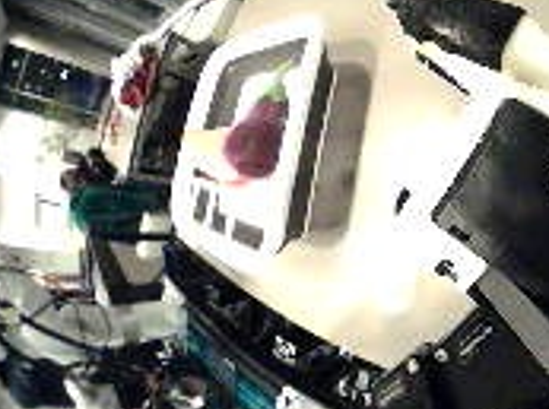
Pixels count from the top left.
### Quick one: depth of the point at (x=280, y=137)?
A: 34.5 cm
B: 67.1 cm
A

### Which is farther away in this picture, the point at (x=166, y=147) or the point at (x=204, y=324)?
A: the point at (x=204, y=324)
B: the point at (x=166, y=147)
B

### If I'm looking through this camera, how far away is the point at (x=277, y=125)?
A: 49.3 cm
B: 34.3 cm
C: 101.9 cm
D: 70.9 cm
B

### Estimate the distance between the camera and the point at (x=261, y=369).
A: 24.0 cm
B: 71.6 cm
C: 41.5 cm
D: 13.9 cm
C

